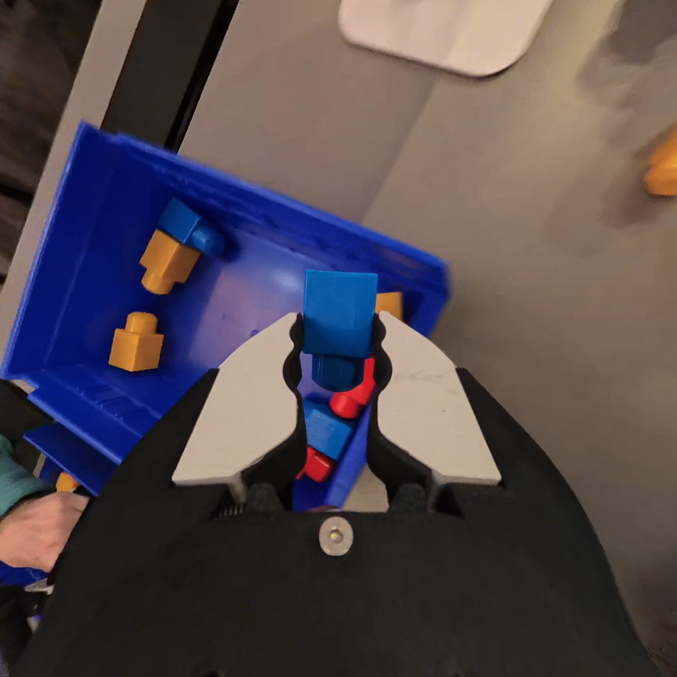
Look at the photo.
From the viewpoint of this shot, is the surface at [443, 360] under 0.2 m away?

yes

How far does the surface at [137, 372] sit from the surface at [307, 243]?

~0.234 m

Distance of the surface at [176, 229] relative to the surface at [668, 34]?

~0.420 m

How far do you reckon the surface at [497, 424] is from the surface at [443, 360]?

~0.027 m

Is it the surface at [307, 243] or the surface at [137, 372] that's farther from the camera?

the surface at [137, 372]

